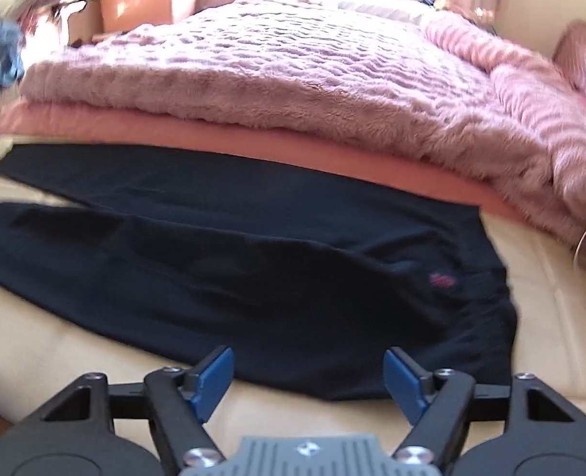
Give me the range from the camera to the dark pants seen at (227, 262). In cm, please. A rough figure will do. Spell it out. Forty-one centimetres.
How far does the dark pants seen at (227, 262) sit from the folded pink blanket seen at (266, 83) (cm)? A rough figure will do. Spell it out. Forty centimetres.
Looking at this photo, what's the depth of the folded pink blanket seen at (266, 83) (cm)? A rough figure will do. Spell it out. Sixty-five centimetres.
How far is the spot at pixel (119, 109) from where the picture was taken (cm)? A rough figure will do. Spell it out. Seventy centimetres.
